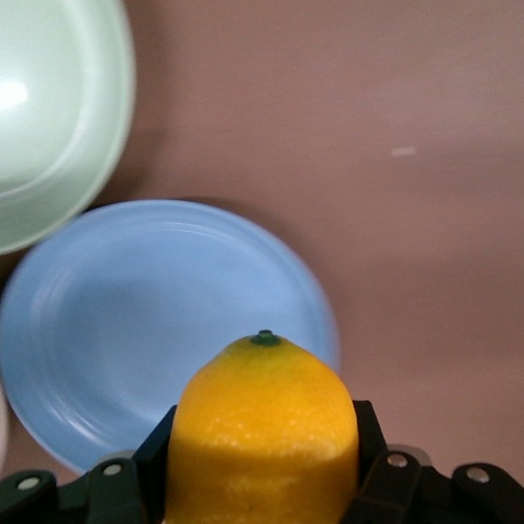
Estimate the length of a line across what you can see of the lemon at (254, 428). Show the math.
Actual size ≈ 5.2 cm
Opposite edges: (173, 428), (356, 428)
Size in the image = 356 - 173 = 183 px
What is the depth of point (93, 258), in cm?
24.1
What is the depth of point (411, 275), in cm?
27.8
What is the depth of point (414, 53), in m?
0.240
